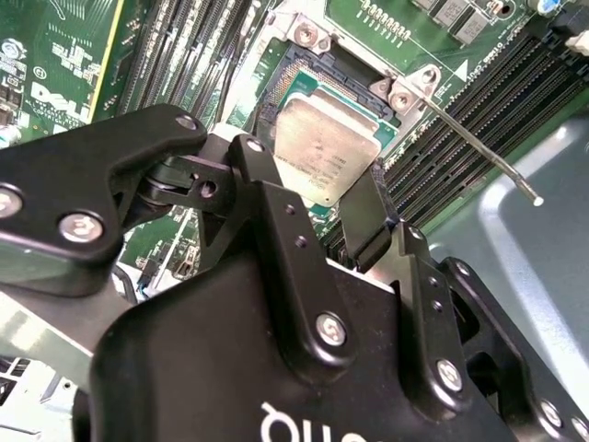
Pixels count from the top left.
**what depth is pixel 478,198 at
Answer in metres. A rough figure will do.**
0.18 metres

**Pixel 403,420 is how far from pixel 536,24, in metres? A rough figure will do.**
0.14 metres

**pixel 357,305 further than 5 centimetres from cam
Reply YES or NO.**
YES

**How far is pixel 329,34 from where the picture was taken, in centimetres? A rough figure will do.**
13 centimetres

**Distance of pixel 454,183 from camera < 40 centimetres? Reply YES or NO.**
YES

